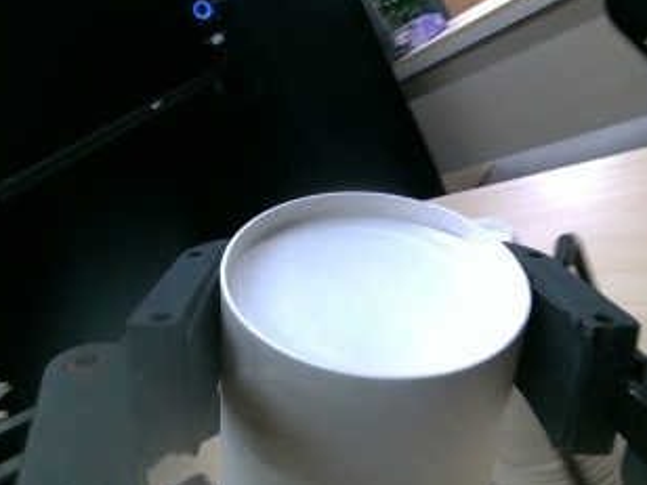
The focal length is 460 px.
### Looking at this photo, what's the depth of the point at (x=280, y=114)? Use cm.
142.0 centimetres.

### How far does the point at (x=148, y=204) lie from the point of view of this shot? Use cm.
124.4 centimetres.

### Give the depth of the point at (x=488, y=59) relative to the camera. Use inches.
59.8 inches.

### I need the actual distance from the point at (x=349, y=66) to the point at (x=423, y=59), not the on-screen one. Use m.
0.416 metres.

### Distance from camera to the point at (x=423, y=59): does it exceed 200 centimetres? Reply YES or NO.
NO.

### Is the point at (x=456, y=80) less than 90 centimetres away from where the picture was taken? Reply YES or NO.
NO.

